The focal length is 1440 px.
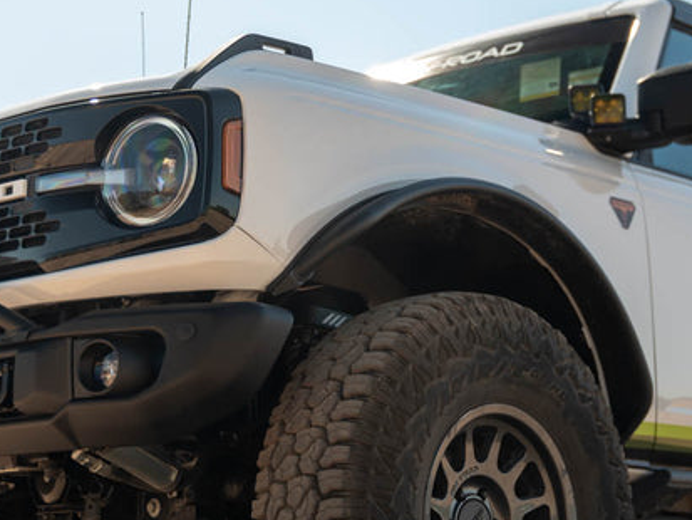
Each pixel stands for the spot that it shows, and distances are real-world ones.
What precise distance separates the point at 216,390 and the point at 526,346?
0.87 meters

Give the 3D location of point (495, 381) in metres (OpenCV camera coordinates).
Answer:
(0.35, 0.29, 3.39)

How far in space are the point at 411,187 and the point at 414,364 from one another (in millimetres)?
473

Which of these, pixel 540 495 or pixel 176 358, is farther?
pixel 540 495

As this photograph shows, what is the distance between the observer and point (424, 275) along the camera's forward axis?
13.1 feet

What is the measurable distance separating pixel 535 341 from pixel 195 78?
1040 millimetres

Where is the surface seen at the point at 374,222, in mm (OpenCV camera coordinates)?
(66, -86, 3303)

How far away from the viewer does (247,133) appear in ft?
10.6

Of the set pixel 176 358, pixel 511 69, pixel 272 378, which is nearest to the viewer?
pixel 176 358

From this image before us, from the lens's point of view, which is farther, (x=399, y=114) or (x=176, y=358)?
(x=399, y=114)

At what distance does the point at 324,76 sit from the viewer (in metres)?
3.55

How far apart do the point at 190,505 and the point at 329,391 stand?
1.72ft

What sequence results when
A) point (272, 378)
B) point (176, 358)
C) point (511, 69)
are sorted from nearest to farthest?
1. point (176, 358)
2. point (272, 378)
3. point (511, 69)

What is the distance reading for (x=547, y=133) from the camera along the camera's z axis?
13.5 ft

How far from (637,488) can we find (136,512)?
1.40 meters

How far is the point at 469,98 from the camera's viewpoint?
5.01 meters

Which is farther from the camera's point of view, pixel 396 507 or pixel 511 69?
pixel 511 69

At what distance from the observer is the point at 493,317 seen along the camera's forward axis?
3.47 m

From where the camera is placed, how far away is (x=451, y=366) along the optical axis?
10.8 feet

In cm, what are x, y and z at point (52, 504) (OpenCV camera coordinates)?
(-74, 62, 368)

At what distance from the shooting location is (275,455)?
3.13 meters

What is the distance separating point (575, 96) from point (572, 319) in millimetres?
836

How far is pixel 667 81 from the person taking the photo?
13.1 ft
